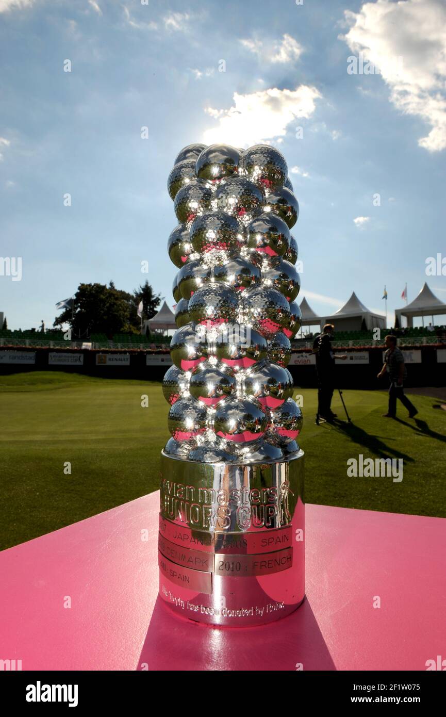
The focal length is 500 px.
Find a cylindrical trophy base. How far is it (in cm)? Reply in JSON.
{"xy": [231, 540], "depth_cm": 38.4}
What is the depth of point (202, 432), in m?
0.42
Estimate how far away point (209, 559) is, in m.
0.39
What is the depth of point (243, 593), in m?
0.38
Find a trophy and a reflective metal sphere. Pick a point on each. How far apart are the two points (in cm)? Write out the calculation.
Trophy: pixel (234, 391), depth ≈ 41.6 cm
Reflective metal sphere: pixel (215, 233), depth ≈ 42.0 cm
Difference across the image ≈ 13.3 cm
Depth difference = 42.0 - 41.6 = 0.4 cm
Straight-line distance = √(difference across the image² + depth difference²) = √(13.3² + 0.4²) = 13.3 cm
